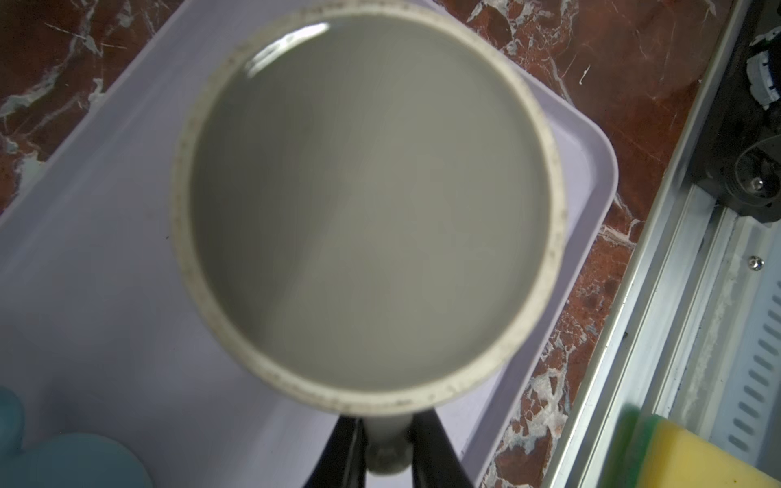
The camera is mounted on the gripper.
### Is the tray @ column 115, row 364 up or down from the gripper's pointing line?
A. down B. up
A

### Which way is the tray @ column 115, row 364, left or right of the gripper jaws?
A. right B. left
B

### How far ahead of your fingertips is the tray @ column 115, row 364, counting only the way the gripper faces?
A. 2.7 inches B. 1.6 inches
B

